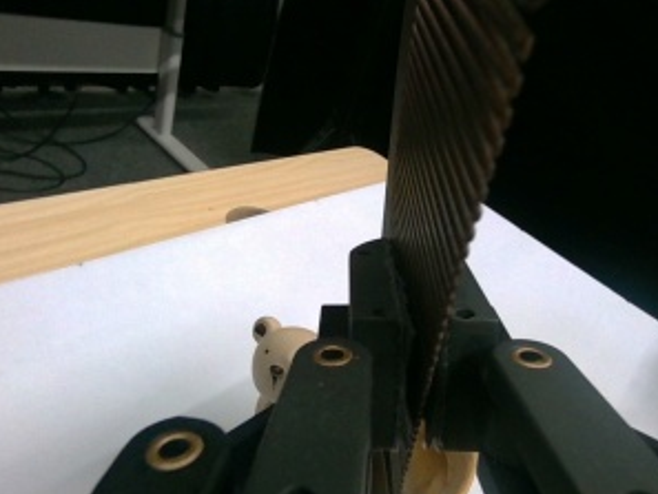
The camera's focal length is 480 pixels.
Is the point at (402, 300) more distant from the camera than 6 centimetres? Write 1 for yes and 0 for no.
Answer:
1
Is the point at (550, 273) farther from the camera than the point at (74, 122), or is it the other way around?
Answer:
the point at (74, 122)
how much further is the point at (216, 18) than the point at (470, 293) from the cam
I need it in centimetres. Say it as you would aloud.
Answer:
one hundred ninety-five centimetres
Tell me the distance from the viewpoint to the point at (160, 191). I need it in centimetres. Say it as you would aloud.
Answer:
forty-one centimetres
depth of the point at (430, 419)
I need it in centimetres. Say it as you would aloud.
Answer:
eight centimetres
